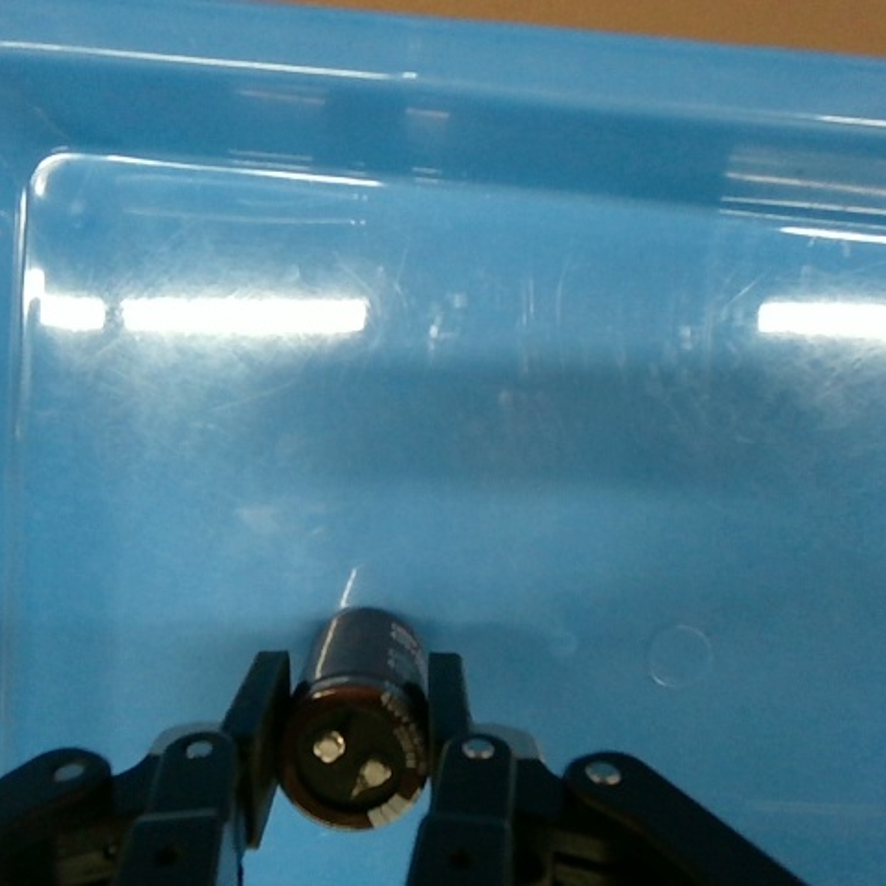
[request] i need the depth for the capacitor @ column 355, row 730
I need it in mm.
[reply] 133
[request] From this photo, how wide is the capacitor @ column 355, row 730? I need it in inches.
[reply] 1.0
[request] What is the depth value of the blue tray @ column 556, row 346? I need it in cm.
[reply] 17.2
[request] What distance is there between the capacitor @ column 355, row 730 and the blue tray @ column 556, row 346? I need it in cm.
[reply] 9.8
